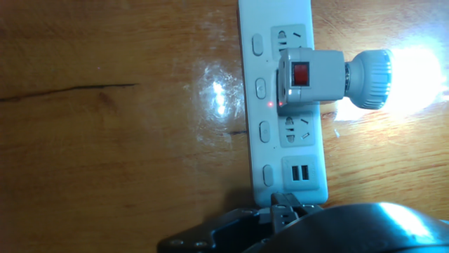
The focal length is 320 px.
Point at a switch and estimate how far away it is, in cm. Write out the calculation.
Pixel: (261, 88)
Endpoints: (260, 78), (260, 98)
Apparent span = 98 - 78 = 20 px
Physical span ≈ 2.0 cm
Distance = focal length × physical span / apparent span = 320 × 2.0 / 20 = 32.0 cm
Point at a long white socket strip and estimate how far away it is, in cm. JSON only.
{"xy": [287, 161], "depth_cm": 30.4}
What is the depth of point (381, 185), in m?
0.332
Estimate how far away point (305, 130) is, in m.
0.305
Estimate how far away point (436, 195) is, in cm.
33.1
